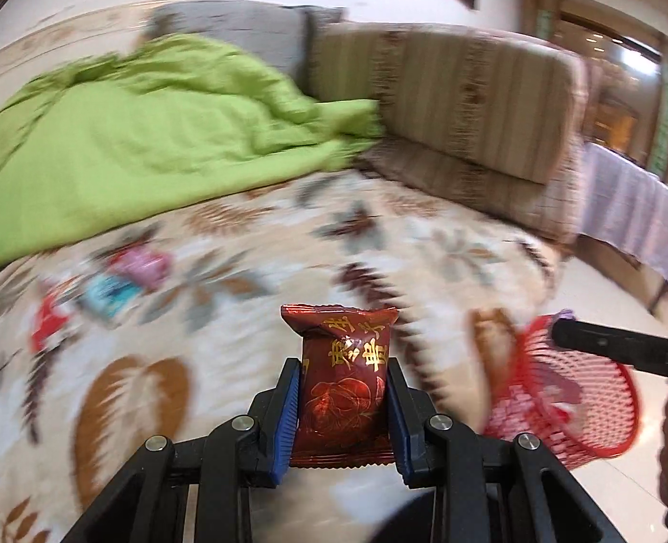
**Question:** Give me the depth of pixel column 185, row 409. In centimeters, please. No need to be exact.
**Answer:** 19 cm

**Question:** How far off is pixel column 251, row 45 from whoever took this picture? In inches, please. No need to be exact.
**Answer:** 27 in

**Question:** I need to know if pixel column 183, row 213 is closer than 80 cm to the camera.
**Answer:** yes

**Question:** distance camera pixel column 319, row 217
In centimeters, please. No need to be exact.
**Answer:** 50 cm

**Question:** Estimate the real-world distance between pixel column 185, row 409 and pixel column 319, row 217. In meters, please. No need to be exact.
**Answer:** 0.38 m

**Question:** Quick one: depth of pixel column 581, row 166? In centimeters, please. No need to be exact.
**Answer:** 48 cm

